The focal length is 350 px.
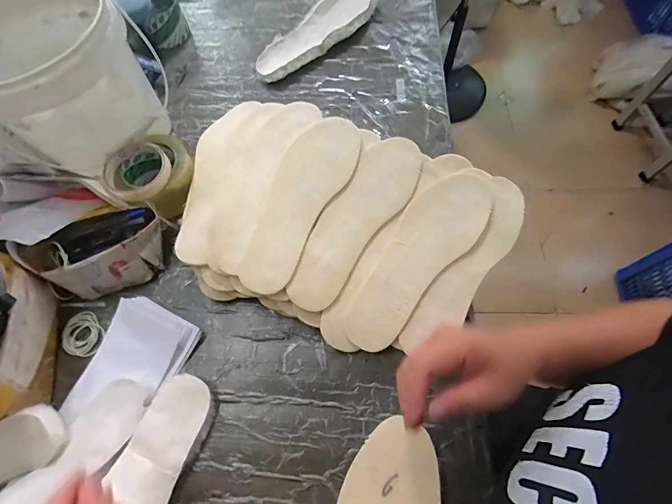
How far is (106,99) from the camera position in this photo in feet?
1.435

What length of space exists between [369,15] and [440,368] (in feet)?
2.082

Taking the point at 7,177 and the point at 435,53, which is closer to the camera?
the point at 7,177

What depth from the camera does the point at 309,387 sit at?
1.332ft

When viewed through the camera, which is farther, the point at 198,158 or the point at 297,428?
the point at 198,158

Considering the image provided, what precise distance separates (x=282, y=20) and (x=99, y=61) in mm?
397

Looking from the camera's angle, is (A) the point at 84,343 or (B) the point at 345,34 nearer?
(A) the point at 84,343

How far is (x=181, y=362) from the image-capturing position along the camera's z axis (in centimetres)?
42.1

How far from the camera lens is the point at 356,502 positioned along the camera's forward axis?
33.6cm

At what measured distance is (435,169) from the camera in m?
0.483

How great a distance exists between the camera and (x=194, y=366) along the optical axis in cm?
42.8

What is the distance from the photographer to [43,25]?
0.478 m

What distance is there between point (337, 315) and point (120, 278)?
0.948 ft

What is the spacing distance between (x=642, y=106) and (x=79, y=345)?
6.308 ft

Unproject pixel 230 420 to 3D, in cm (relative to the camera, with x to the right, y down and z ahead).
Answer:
(-12.2, 19.5, 39.9)

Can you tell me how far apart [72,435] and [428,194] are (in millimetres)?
502

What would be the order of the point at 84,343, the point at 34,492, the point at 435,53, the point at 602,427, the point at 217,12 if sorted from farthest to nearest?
the point at 217,12
the point at 435,53
the point at 84,343
the point at 34,492
the point at 602,427

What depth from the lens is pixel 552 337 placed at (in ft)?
1.019

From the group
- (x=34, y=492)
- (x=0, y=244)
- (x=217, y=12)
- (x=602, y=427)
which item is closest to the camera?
(x=602, y=427)

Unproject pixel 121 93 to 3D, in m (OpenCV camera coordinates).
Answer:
(-0.276, -0.204, 0.445)

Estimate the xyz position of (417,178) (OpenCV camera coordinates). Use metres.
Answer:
(0.111, -0.100, 0.467)

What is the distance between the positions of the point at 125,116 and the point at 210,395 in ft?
1.262

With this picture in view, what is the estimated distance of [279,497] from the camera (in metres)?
0.364
